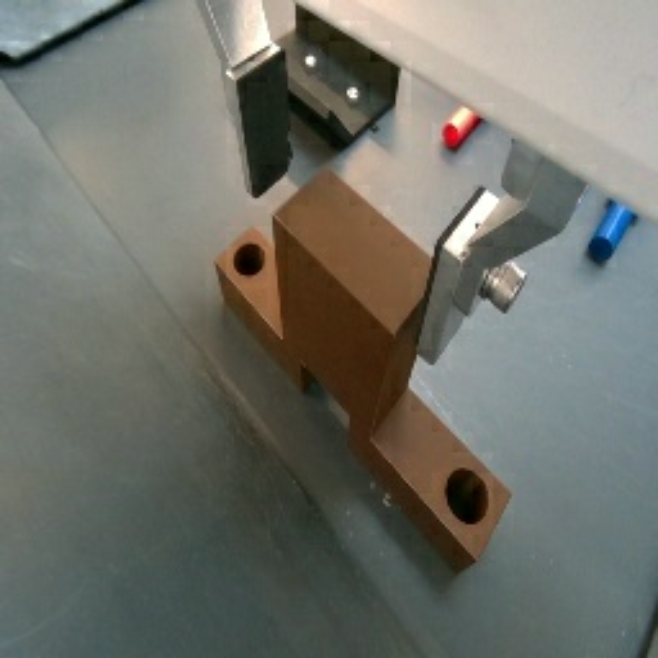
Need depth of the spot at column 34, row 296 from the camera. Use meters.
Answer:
The range from the camera to the spot at column 34, row 296 is 0.190 m.
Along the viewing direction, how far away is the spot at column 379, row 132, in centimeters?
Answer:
The range from the camera to the spot at column 379, row 132 is 32.9 cm.
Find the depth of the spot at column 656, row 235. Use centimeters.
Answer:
The camera is separated from the spot at column 656, row 235 by 28.5 cm.
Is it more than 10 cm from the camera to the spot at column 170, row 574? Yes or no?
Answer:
yes
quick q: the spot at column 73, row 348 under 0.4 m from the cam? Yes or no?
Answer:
yes
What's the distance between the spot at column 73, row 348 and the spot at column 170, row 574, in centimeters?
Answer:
The vector from the spot at column 73, row 348 to the spot at column 170, row 574 has a length of 9.5 cm.
